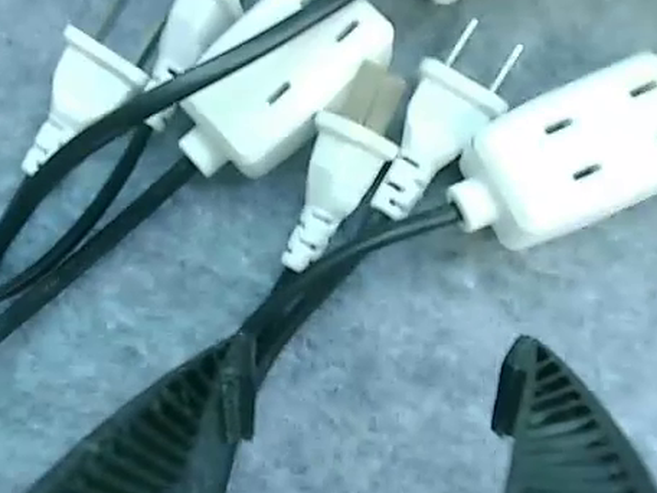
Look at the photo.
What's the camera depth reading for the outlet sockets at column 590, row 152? About 0.150 m.
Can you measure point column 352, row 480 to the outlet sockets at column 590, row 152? About 0.096 m.
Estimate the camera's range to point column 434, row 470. About 0.162 m.
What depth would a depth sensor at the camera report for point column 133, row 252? About 0.170 m.
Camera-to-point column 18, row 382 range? About 0.167 m.
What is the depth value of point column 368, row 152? About 0.156 m.
